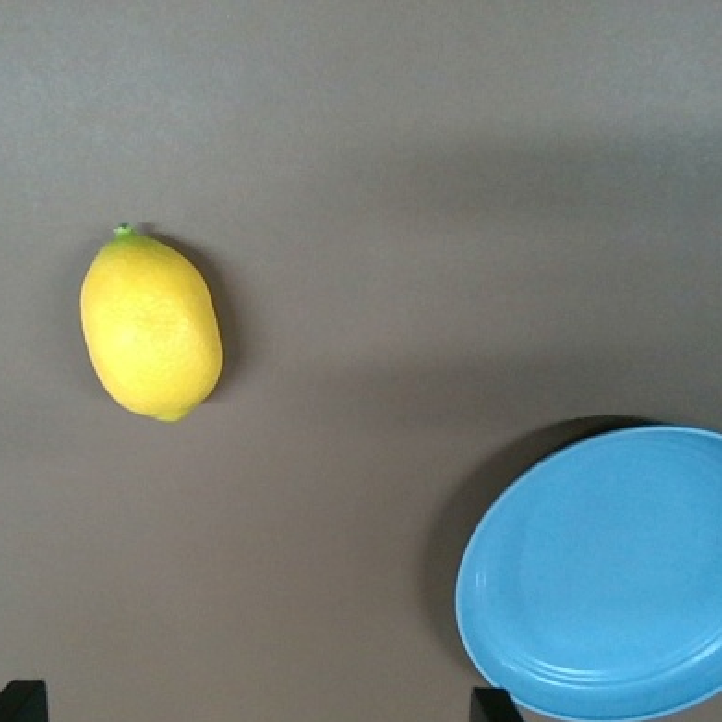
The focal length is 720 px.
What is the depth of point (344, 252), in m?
0.36
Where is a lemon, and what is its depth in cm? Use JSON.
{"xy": [148, 322], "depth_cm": 31.6}
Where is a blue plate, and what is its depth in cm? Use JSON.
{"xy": [637, 571], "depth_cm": 42.0}
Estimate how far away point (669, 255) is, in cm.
35.6
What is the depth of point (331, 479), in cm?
40.6
